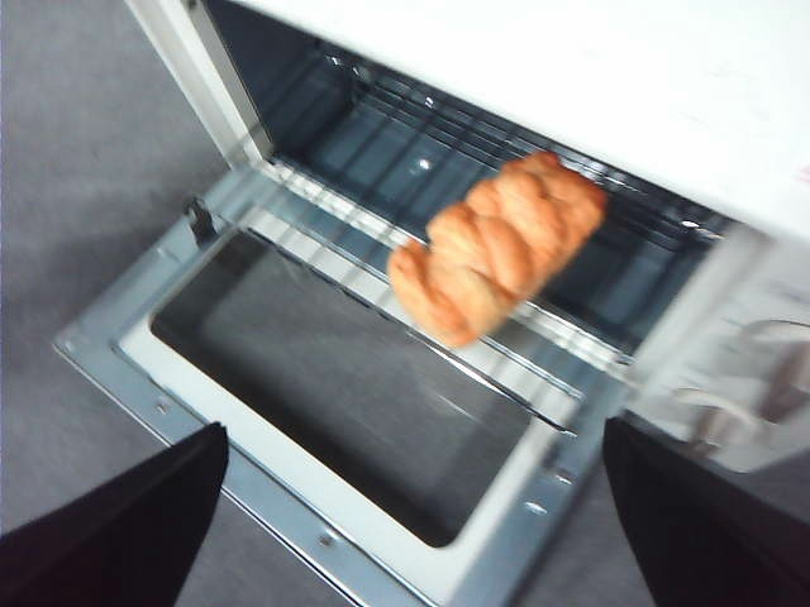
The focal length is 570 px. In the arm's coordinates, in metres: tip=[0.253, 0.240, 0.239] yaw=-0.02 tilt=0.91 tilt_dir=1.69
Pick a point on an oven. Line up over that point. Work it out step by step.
Oven: pixel (418, 467)
Going straight down, the gripper lands at: (475, 548)
Gap right in the picture ≈ -0.033 m
Gap up in the picture ≈ 0.047 m
Picture right, in the arm's axes = (cos(yaw), sin(yaw)) = (cos(-0.02), sin(-0.02)) = (1.000, -0.020)
Picture up, in the arm's axes = (-sin(yaw), cos(yaw)) = (0.020, 1.000)
Move = gap right * picture right + gap up * picture up = -0.033 * (1.000, -0.020) + 0.047 * (0.020, 1.000) = (-0.032, 0.048) m
Goal = tip + move = (0.253, 0.240) + (-0.032, 0.048) = (0.221, 0.288) m
Distance to move = sqrt((-0.032)^2 + 0.048^2) = 0.058 m
Lined up before moving (within 0.02 m)? 0.058 >= 0.02, so no
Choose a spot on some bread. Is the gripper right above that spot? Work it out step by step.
Bread: pixel (501, 240)
Going straight down, the gripper lands at: (475, 548)
Gap right in the picture ≈ 0.022 m
Gap up in the picture ≈ 0.112 m
Picture right, in the arm's axes = (cos(yaw), sin(yaw)) = (cos(-0.02), sin(-0.02)) = (1.000, -0.020)
Picture up, in the arm's axes = (-sin(yaw), cos(yaw)) = (0.020, 1.000)
Move = gap right * picture right + gap up * picture up = 0.022 * (1.000, -0.020) + 0.112 * (0.020, 1.000) = (0.024, 0.112) m
Goal = tip + move = (0.253, 0.240) + (0.024, 0.112) = (0.277, 0.352) m
Distance to move = sqrt(0.024^2 + 0.112^2) = 0.115 m
Lined up (within 0.02 m)? 0.115 >= 0.02, so no
